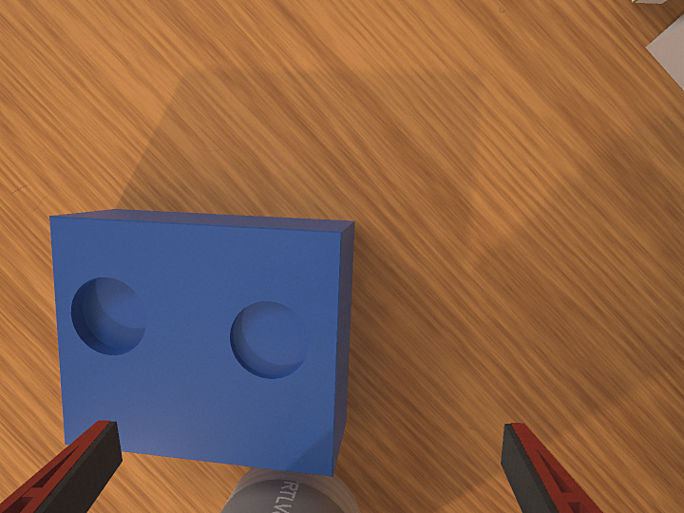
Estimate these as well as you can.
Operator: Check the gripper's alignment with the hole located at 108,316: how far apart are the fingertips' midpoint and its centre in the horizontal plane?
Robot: 0.08 m
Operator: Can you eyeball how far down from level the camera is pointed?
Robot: 78°
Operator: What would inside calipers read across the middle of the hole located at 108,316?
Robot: 0.03 m
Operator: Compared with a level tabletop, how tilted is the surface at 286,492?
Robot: 90°
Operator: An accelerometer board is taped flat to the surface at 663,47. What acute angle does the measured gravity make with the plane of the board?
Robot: 0°
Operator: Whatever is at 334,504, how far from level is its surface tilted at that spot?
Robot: 89°
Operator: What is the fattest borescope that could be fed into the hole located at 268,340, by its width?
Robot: 0.03 m
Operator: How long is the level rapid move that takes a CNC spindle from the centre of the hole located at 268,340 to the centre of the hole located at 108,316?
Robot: 0.06 m
